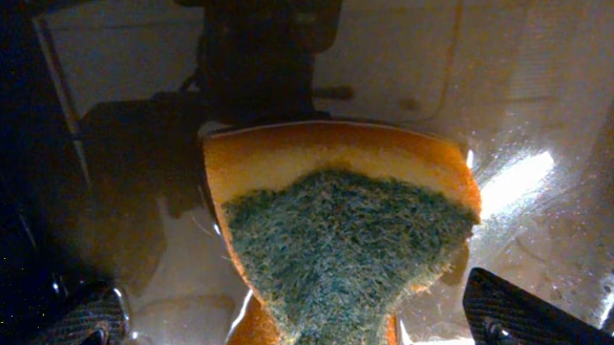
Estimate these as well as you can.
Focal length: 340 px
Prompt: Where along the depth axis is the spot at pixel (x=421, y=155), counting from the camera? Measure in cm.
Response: 7.9 cm

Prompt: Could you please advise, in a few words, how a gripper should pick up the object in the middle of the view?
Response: Squeeze it gently from both sides.

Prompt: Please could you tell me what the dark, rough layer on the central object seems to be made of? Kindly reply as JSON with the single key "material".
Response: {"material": "coarse scouring fibre"}

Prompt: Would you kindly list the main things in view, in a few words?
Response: Orange and dark green sponge, shiny reflective surface, dark gripper fingertips.

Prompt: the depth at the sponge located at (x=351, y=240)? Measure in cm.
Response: 7.4 cm

